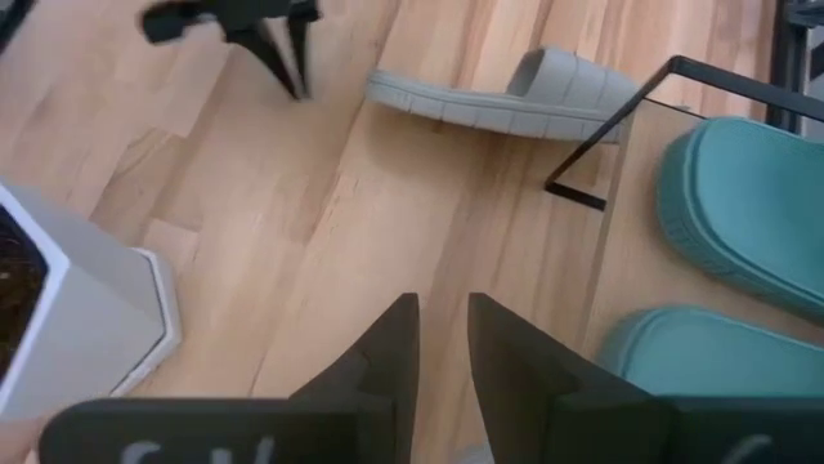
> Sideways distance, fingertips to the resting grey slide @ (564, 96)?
Right: 104 millimeters
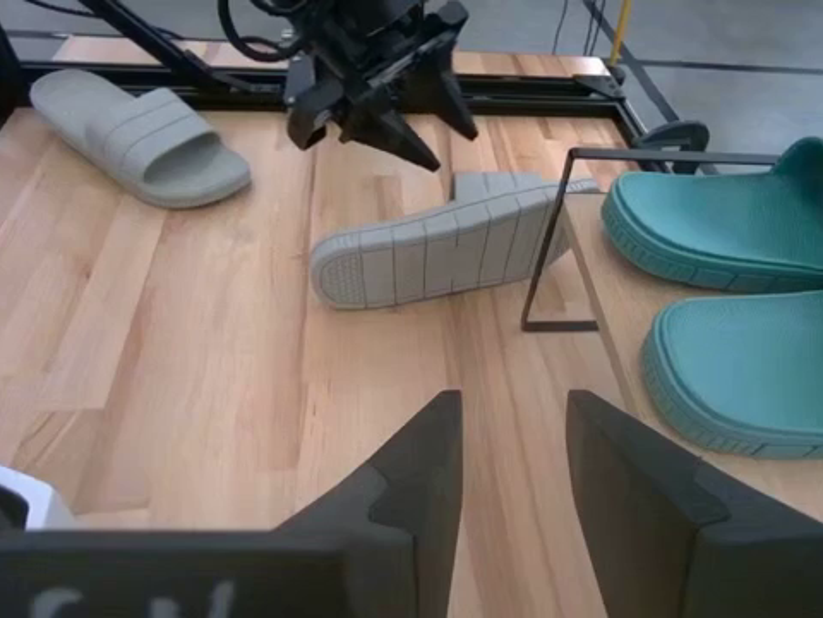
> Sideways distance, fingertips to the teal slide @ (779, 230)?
Right: 179 millimeters
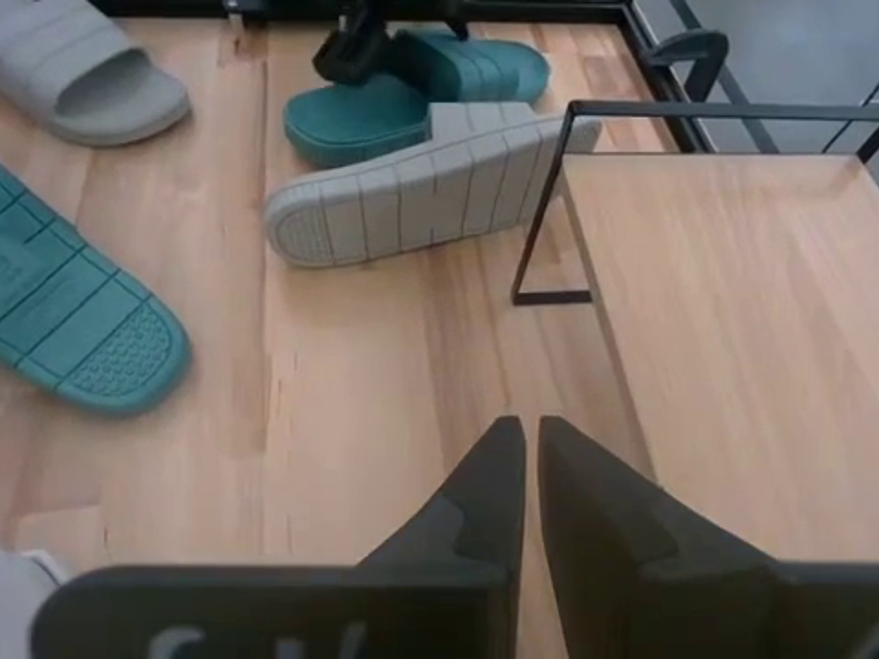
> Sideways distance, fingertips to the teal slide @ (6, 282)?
Left: 298 millimeters
